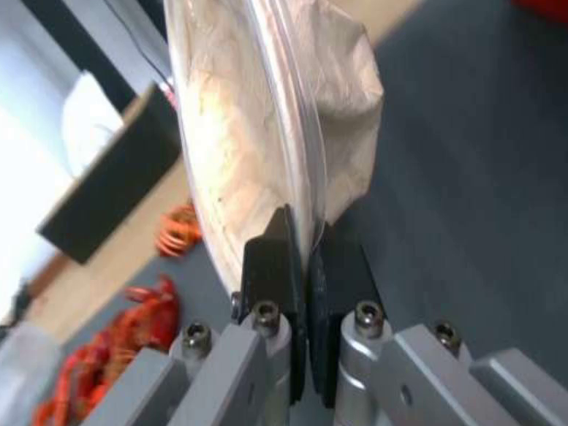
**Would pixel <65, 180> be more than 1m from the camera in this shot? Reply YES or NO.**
NO.

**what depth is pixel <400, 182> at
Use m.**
0.254

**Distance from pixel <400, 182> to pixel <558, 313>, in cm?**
11.4

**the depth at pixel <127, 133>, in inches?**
19.7

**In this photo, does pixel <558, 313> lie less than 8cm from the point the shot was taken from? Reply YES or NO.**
NO.

